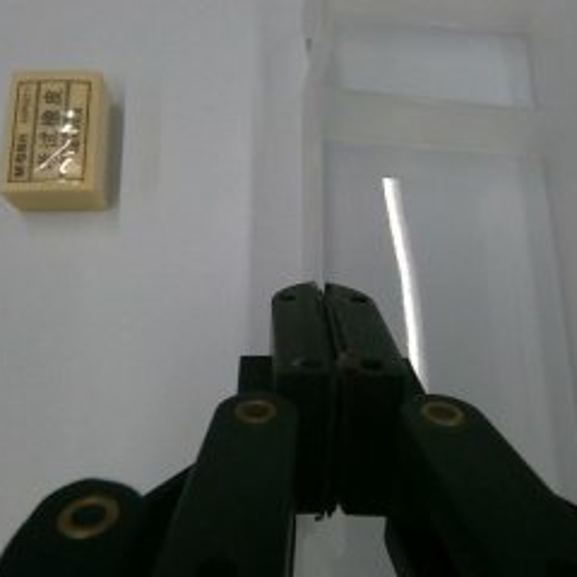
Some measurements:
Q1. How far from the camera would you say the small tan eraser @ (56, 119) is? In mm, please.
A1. 126

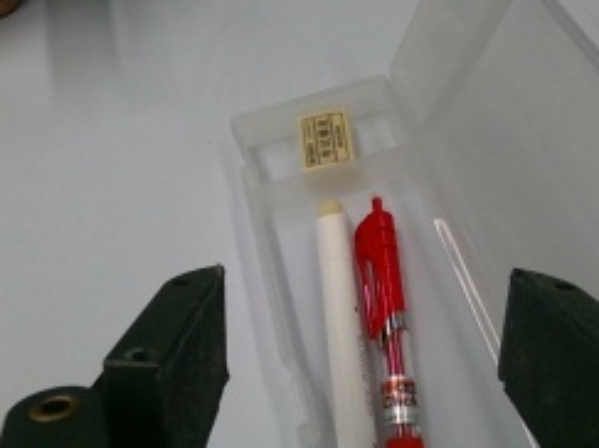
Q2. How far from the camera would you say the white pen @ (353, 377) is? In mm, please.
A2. 177

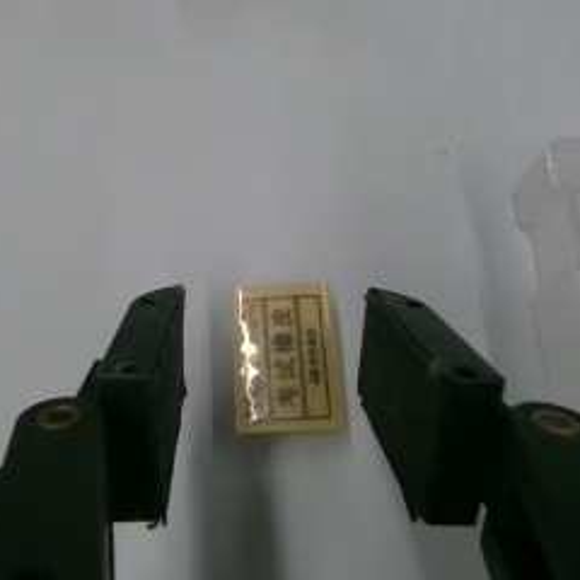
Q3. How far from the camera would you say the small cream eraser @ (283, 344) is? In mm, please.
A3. 116

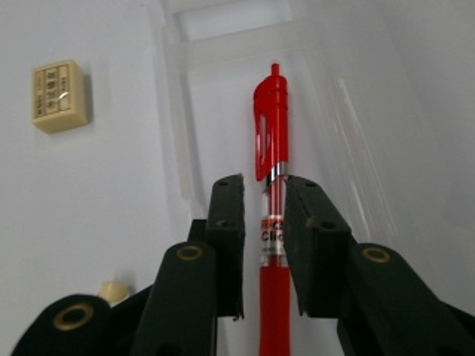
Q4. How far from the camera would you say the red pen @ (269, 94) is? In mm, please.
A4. 135

